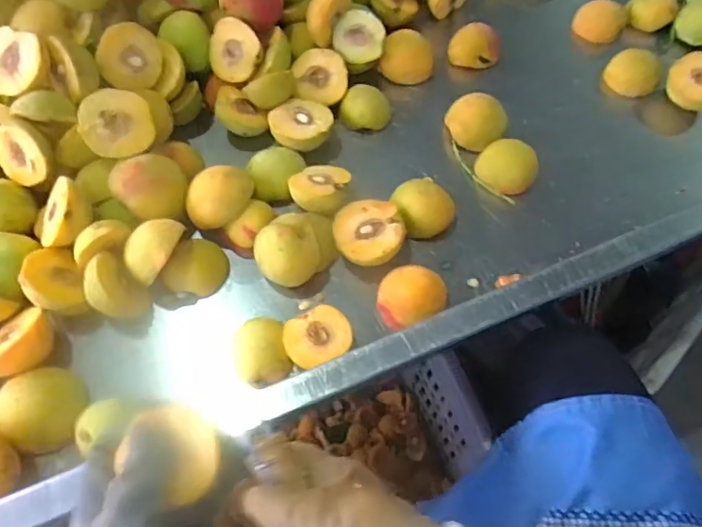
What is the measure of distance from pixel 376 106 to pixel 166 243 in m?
0.270

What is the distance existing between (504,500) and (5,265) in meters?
0.453

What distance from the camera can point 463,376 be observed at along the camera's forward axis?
22.58 inches

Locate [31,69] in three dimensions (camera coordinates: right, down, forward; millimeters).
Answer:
(-287, -175, 478)

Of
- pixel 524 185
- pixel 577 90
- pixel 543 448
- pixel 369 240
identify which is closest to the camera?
pixel 543 448

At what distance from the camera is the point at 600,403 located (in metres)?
0.391

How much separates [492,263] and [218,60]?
366 millimetres

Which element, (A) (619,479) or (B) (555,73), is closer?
(A) (619,479)

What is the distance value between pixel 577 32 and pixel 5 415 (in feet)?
2.396

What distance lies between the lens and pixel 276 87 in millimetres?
570

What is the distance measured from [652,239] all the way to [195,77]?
489 mm

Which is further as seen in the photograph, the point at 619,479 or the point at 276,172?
the point at 276,172

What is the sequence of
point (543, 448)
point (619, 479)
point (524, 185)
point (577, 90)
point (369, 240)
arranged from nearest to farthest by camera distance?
point (619, 479) → point (543, 448) → point (369, 240) → point (524, 185) → point (577, 90)

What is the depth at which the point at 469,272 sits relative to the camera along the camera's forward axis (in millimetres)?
502

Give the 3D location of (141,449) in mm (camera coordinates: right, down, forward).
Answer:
(-118, 104, 299)

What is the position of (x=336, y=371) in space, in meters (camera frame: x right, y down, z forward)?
(-0.011, 0.082, 0.404)

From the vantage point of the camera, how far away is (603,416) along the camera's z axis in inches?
15.19

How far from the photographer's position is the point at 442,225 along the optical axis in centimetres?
50.8

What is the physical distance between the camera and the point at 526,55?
66.5cm

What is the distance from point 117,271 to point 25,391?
0.117 meters

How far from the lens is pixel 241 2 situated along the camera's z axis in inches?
22.15

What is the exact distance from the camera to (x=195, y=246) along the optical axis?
0.485 meters

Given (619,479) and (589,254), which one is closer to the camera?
(619,479)
